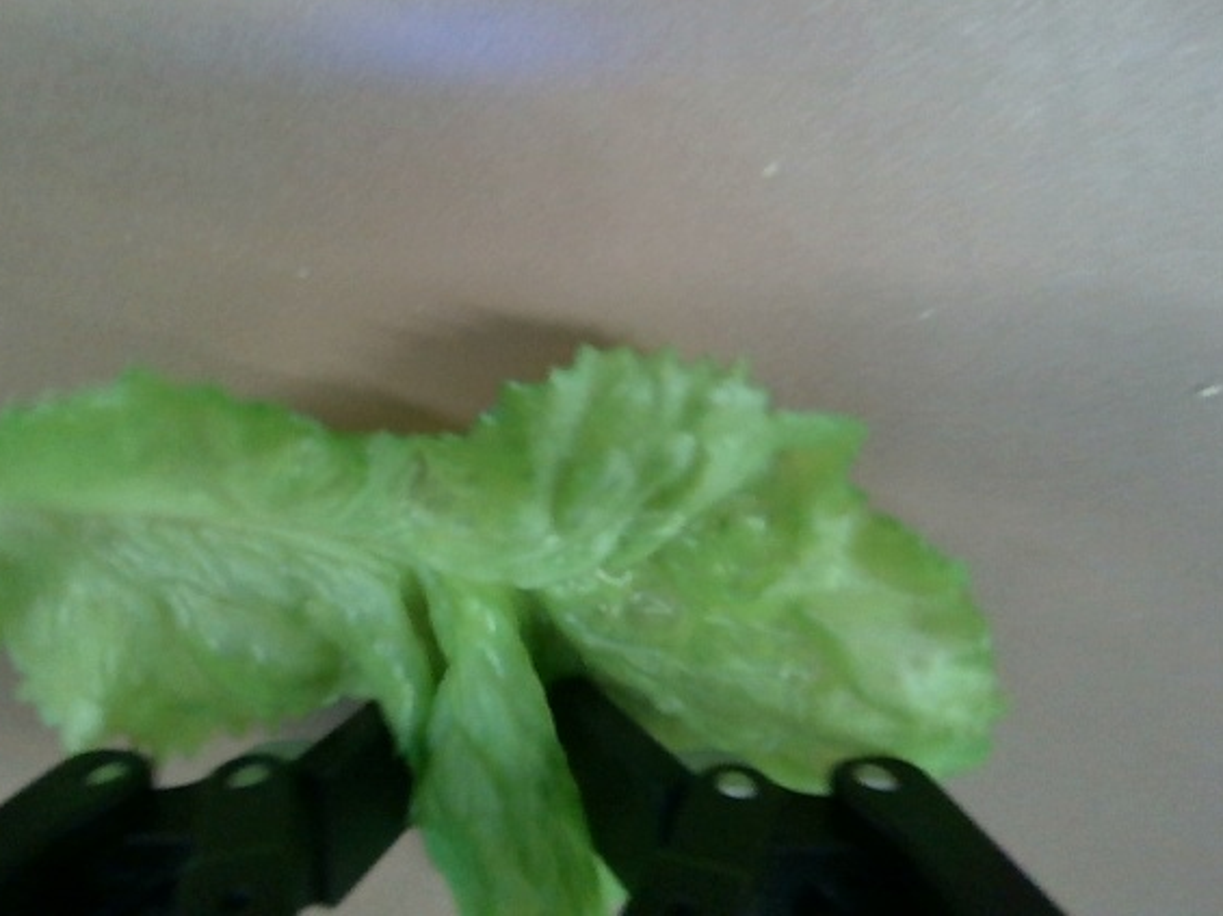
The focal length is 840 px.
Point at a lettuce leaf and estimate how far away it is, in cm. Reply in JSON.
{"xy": [198, 564], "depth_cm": 11.8}
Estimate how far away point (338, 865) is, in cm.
9.1
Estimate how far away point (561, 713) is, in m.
0.123
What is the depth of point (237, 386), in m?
0.130
